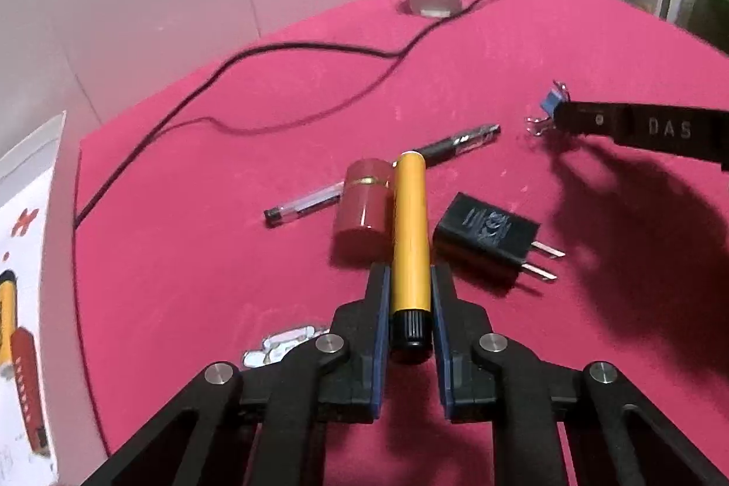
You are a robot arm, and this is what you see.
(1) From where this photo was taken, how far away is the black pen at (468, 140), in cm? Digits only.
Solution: 21.2
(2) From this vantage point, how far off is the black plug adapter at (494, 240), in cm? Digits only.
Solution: 15.0
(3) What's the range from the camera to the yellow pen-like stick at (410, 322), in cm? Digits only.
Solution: 10.1
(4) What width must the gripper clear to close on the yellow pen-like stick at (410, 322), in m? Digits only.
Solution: 0.012
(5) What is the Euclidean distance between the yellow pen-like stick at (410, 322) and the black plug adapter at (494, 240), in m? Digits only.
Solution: 0.064
